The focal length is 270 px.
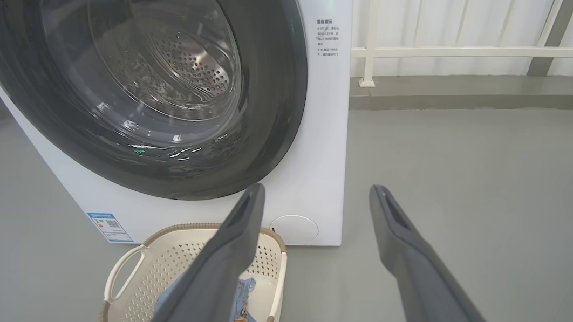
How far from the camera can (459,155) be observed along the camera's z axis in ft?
2.653

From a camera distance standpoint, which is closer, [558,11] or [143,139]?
[143,139]

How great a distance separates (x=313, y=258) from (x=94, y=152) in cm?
45.8

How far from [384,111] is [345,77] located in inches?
31.21

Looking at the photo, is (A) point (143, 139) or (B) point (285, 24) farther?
(A) point (143, 139)

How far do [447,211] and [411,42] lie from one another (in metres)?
0.760

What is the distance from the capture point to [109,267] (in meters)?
0.639

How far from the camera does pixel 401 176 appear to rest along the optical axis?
0.763m

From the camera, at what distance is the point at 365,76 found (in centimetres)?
113.5

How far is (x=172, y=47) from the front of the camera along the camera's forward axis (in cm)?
41.8

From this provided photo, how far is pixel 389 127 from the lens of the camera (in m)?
0.976

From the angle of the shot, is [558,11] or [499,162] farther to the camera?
[558,11]

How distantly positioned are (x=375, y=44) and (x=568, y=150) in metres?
0.751

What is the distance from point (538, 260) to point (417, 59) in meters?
0.936

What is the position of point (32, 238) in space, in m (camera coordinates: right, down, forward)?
(-0.671, 0.204, 0.740)

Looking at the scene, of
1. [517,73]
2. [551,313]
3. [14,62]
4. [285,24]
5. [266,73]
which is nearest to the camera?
[285,24]

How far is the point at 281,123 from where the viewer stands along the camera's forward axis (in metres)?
0.362

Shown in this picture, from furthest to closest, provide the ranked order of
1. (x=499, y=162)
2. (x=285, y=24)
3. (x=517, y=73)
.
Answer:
(x=517, y=73) > (x=499, y=162) > (x=285, y=24)

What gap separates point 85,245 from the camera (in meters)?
0.698

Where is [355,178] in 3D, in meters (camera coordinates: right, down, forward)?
(0.201, 0.052, 0.778)

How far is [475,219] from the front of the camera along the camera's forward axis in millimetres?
617

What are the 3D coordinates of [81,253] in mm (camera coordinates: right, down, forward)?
(-495, 223, 681)

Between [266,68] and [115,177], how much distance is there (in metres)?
0.338
